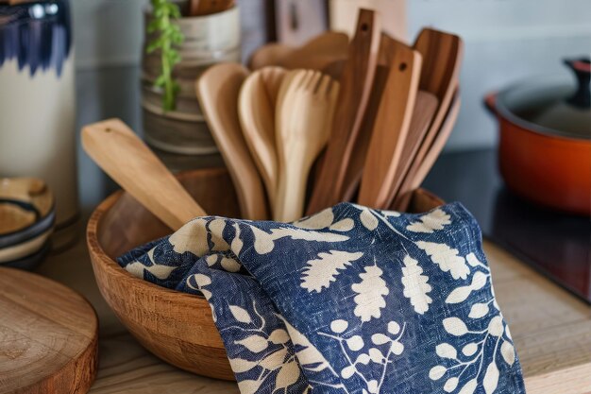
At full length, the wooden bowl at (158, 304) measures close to 25.1 cm.
